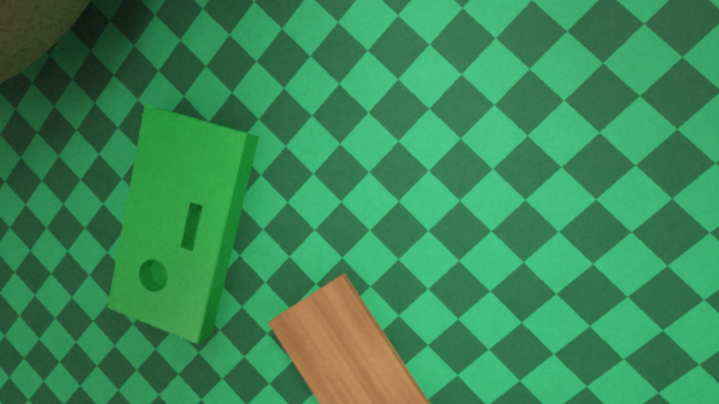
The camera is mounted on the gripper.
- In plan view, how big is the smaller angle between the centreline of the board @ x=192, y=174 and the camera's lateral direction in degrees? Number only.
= 74
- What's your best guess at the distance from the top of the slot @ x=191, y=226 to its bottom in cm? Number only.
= 0.7
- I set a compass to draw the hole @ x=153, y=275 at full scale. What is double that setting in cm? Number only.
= 1.2
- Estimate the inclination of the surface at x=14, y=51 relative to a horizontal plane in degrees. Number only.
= 65
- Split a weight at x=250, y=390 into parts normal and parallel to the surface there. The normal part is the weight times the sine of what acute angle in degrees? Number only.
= 90
